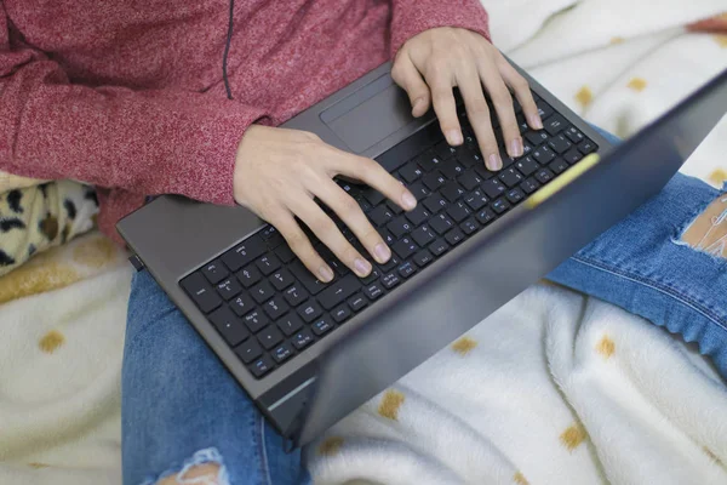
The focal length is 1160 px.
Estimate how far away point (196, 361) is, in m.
0.927
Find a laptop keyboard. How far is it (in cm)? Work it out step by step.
Position in the image: (417, 238)
Opposite edges: (217, 329), (577, 129)
Span in the image = √((577 - 217)² + (329 - 129)²) = 412 px
Actual span ≈ 33.0 cm
Distance = focal length · actual span / span in the image = 1160 · 33.0 / 412 = 92.9 cm
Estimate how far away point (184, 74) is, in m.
1.037
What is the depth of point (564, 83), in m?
1.245
